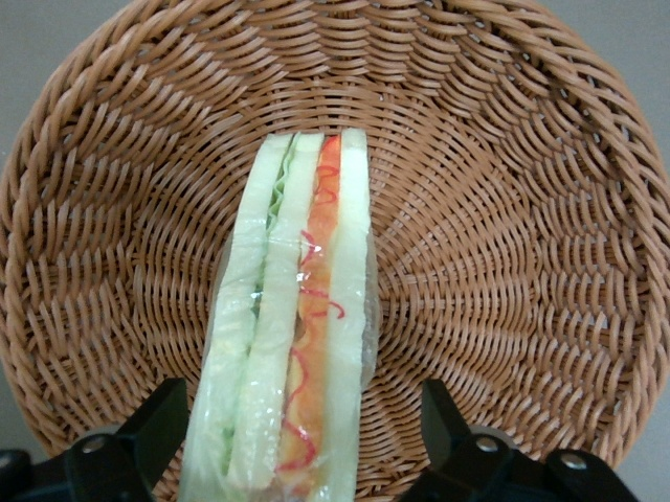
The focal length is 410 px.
With depth held fixed, what translation aligns the gripper with the sandwich at (298, 336) (millimeters)?
Answer: left 0 / up 33
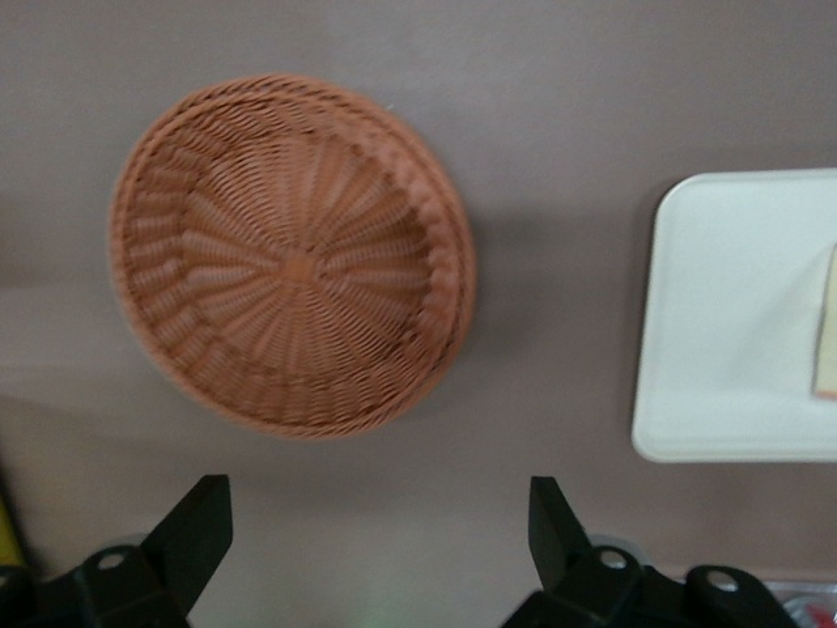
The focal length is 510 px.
With depth held fixed, what translation aligns the gripper with the tray at (733, 314) (millimeters)?
Answer: right 285 / up 11
